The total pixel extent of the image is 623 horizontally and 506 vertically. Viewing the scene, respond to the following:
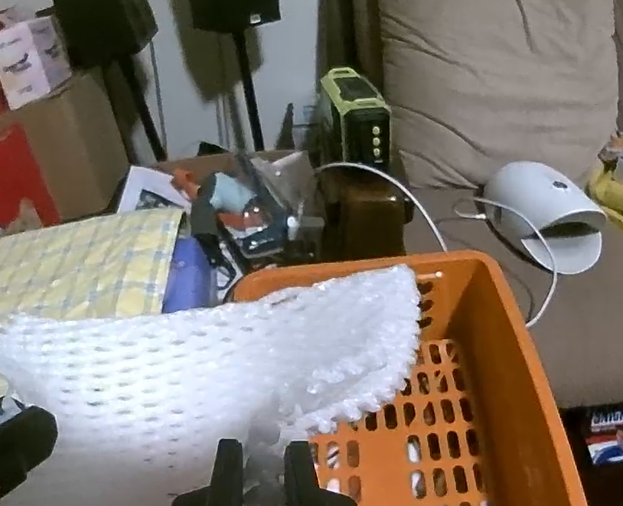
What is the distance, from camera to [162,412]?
5.80 inches

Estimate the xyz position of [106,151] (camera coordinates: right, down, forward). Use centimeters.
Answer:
(-42.4, -22.7, 91.8)

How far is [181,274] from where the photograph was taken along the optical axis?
0.419 meters

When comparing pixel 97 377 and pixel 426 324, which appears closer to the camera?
pixel 97 377

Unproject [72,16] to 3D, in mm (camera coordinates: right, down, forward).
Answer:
(-432, -473, 736)

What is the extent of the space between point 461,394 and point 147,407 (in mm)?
314

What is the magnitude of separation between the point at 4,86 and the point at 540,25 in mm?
1044

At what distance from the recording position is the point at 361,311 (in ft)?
0.542

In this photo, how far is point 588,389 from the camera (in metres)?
0.535

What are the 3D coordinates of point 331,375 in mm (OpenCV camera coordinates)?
(7, 39, 147)

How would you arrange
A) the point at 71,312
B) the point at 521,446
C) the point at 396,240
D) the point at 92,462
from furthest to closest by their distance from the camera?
the point at 396,240 → the point at 71,312 → the point at 521,446 → the point at 92,462

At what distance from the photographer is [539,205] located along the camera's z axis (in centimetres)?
62.6

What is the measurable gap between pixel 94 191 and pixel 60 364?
798 millimetres

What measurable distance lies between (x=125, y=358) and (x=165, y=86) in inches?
44.22

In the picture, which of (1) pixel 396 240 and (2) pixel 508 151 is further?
(2) pixel 508 151

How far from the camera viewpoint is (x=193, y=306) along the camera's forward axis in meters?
0.389

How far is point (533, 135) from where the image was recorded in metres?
0.808

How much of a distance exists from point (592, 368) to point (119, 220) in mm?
610

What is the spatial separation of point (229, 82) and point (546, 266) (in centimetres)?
87.8

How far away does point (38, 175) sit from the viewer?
779mm

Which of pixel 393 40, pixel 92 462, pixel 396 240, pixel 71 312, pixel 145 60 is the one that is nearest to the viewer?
pixel 92 462

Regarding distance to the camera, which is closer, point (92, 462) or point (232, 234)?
point (92, 462)

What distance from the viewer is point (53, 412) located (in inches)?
5.70
